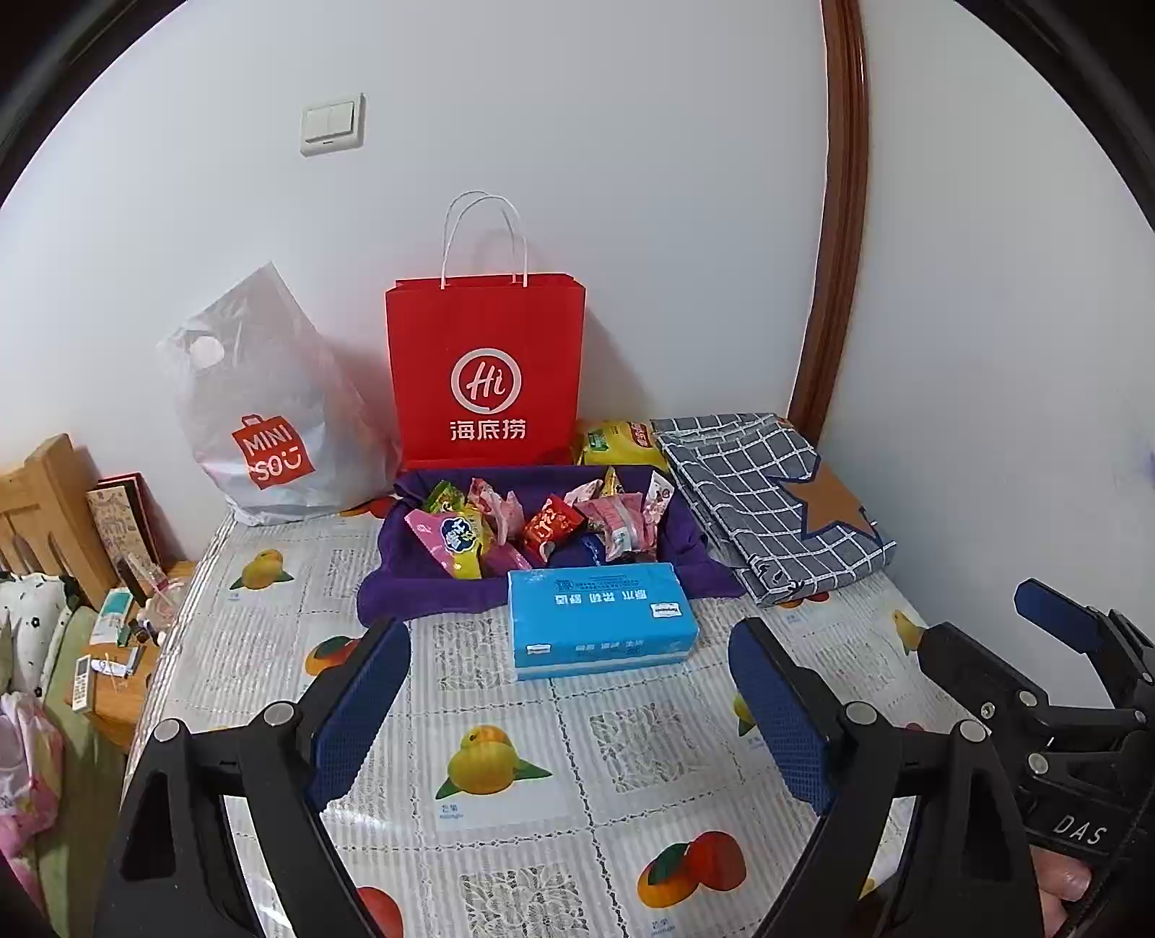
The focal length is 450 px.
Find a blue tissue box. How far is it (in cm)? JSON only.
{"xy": [579, 620], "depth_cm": 35.0}
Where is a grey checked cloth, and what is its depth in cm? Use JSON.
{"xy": [728, 460], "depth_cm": 63.3}
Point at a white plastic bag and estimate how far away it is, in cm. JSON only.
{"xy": [271, 415], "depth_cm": 40.8}
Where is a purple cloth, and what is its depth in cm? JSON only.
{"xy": [411, 584], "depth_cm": 39.6}
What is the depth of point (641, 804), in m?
0.27
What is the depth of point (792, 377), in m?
0.74
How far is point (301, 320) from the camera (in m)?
0.40
